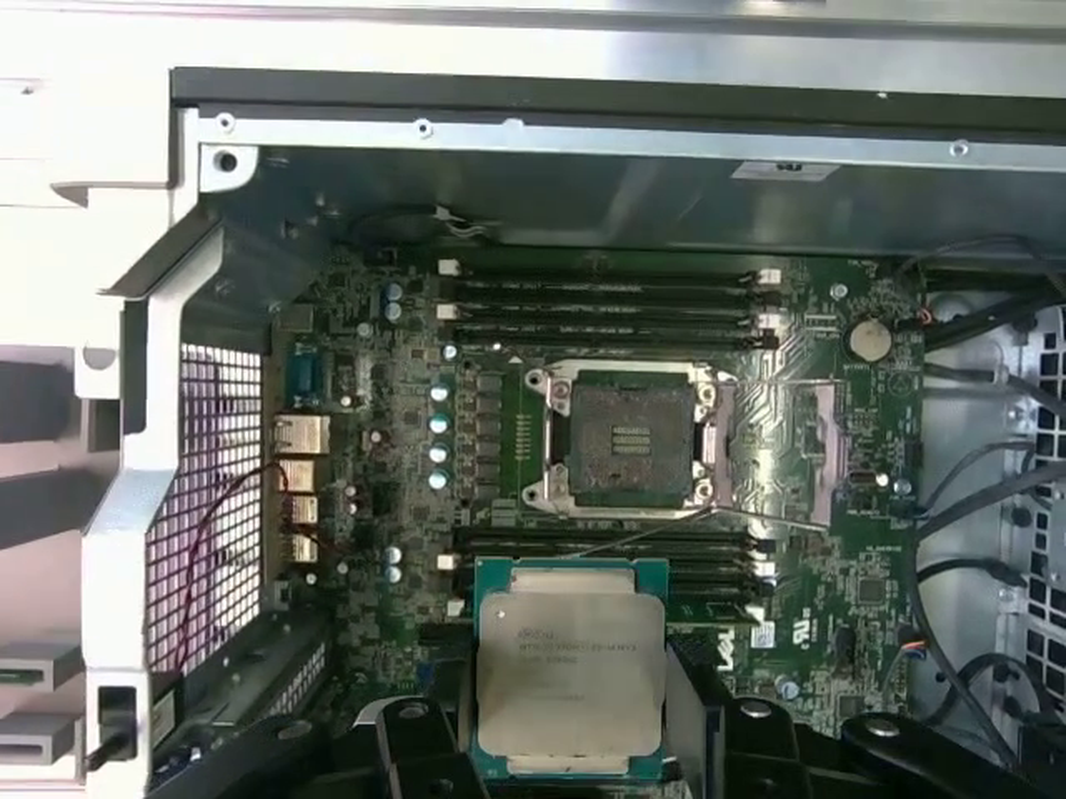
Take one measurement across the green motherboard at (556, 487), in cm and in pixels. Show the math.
Actual span ≈ 28.8 cm
Edge pixels: (315, 482), (911, 495)
Span in pixels = √((911 − 315)² + (495 − 482)²) = 596 px
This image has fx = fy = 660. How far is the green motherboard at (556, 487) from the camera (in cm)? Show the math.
Distance from the camera = focal length × actual span / span in pixels = 660 × 28.8 / 596 = 31.9 cm
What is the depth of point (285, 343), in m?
0.302
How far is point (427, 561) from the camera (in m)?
0.321
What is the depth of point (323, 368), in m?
0.318
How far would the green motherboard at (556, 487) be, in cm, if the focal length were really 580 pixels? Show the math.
Distance from the camera = focal length × actual span / span in pixels = 580 × 28.8 / 596 = 28.0 cm
